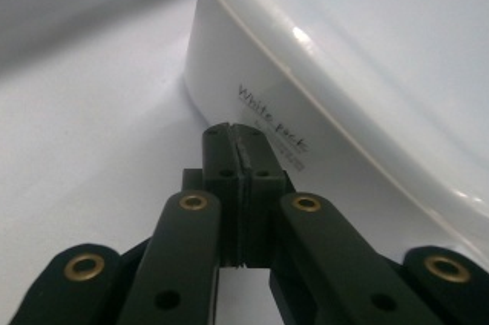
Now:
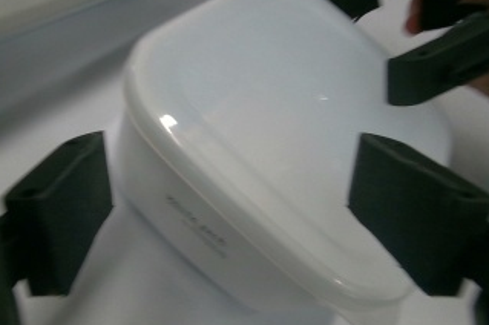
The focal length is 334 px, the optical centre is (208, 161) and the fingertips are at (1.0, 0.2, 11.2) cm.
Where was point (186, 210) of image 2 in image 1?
[260, 105]
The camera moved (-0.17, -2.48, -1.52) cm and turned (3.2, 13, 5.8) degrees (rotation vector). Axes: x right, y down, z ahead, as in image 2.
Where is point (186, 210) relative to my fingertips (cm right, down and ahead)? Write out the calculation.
Same point in image 1: (260, 105)
Lens distortion: small
Corrected for the turn = (260, 105) rotated by (-3.2, -13, -5.8) degrees = (179, 123)
Disparity in y = 123 − 210 = -87 px
Pixels from centre = 123 − 161 = -38 px
Depth = (focal length × move down − pixels from centre × move ahead) / disparity = (334 × (-2.48) − (-38) × (-1.52)) / (-87) = (-828.32 − 57.76) / (-87) = -886.08 / (-87) = 10.2 cm
Right of the camera = (x − centre x) × depth / focal length = (186 − 208) × 10.2 / 334 = -0.7 cm
Down from the camera = (y − centre y) × depth / focal length = (210 − 161) × 10.2 / 334 = 1.5 cm
From the fingertips = (right, down, depth) − fingertips = (-0.7, 1.5, 10.2) − (1.0, 0.2, 11.2) = (-1.7, 1.3, -1.0) cm
If I closed now, would that point be between the fingertips? yes
